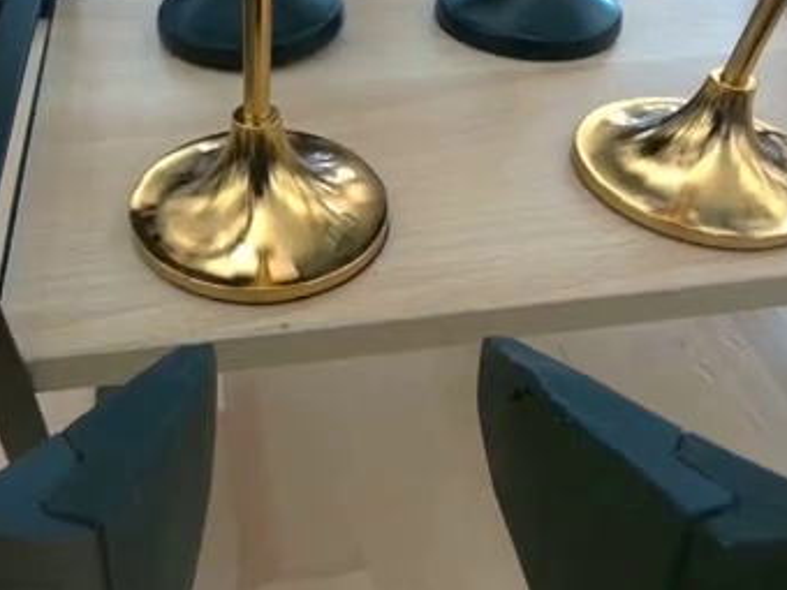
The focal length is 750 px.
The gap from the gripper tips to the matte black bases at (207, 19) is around 7.8 in.
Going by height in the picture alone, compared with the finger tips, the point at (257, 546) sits lower.
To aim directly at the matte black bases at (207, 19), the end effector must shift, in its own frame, up.
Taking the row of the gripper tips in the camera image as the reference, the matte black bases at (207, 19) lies above it.
